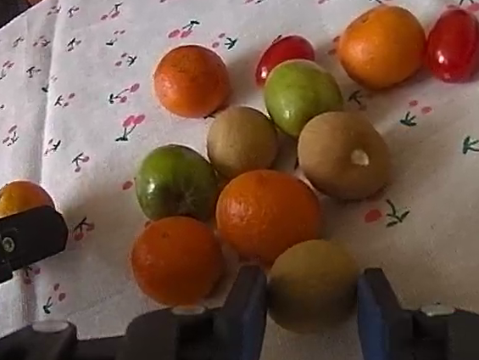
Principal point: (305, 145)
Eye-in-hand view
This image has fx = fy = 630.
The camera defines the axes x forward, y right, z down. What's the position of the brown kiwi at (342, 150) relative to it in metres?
0.196, 0.011, 0.005
